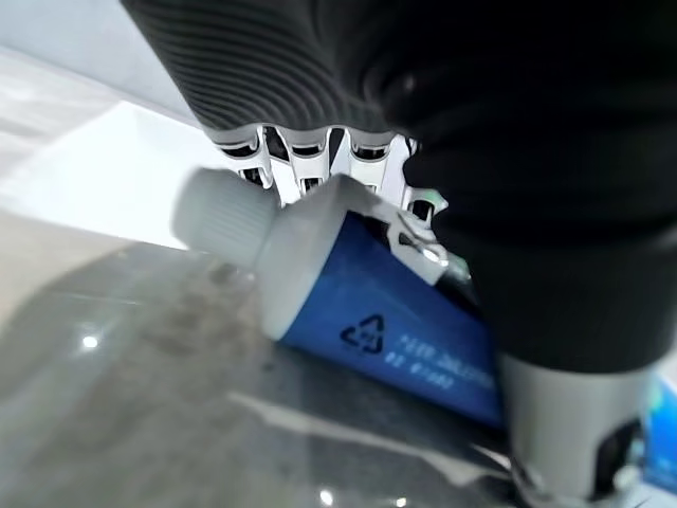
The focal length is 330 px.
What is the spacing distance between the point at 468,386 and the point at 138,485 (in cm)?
9.6

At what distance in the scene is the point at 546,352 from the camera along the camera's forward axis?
70mm

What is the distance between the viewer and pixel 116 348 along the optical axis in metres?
0.11

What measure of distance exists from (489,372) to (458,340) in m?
0.01

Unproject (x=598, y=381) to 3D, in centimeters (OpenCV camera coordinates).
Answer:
(5.6, 2.4, 7.3)

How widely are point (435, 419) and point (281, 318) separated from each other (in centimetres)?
8.3

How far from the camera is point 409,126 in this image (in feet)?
0.20

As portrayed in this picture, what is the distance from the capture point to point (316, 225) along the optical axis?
0.286 feet

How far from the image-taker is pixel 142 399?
0.10 meters

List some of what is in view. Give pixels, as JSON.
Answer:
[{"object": "white ribbed cap", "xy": [217, 217]}]

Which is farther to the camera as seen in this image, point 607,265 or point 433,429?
point 433,429

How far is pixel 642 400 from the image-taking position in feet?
0.25

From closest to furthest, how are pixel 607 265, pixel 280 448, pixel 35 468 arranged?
1. pixel 607 265
2. pixel 35 468
3. pixel 280 448

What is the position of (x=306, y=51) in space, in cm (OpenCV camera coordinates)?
(-0.7, -4.2, 6.2)

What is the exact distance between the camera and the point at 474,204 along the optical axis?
0.197ft

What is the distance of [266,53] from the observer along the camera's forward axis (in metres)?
0.06

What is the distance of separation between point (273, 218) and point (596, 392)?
89mm

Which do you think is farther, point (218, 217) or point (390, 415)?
point (390, 415)
